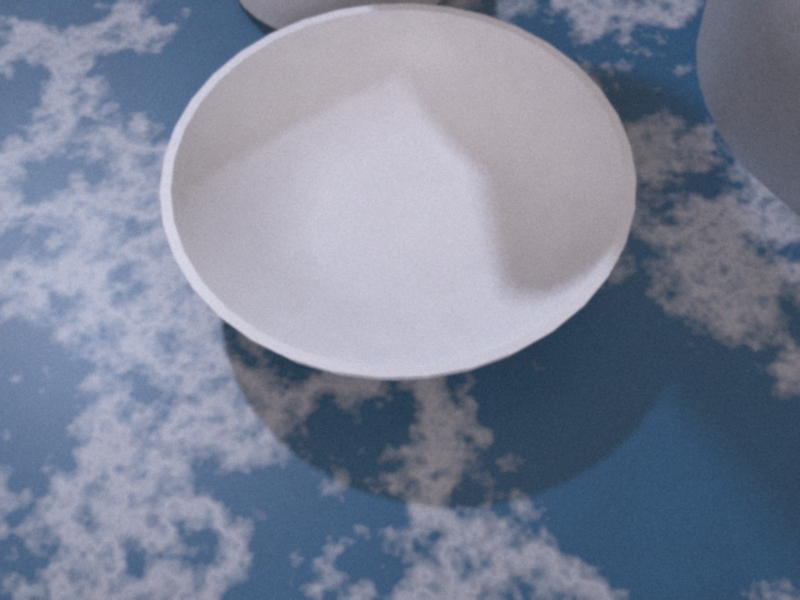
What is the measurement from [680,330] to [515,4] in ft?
0.47

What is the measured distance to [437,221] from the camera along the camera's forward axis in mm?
322

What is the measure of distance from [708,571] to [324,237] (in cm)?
14.6

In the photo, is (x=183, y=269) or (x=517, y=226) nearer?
(x=183, y=269)

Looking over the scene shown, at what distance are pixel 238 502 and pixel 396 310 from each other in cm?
7.2

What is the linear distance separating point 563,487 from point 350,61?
15.3 centimetres

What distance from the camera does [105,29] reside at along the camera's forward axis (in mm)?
376

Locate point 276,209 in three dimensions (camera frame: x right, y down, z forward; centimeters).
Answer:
(-3.9, -2.8, 32.4)

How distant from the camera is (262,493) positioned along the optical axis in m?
0.28

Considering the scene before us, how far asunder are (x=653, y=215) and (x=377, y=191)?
0.09 m

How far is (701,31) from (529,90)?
0.243 feet

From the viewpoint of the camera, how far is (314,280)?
0.31 meters

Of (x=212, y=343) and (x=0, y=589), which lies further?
(x=212, y=343)

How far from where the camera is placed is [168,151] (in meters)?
0.30

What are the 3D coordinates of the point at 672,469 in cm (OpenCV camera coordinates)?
(7.4, 4.6, 28.2)

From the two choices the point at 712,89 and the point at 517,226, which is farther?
the point at 712,89

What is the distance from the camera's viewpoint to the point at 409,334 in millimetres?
299

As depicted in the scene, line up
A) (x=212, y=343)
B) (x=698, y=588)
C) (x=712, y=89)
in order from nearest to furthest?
1. (x=698, y=588)
2. (x=212, y=343)
3. (x=712, y=89)

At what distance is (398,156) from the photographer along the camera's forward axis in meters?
0.34

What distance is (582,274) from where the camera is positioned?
0.29 m

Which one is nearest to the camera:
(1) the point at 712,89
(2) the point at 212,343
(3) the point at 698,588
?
(3) the point at 698,588

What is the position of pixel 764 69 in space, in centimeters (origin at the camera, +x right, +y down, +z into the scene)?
(10.8, -6.8, 30.7)

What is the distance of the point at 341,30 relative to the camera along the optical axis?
333 mm
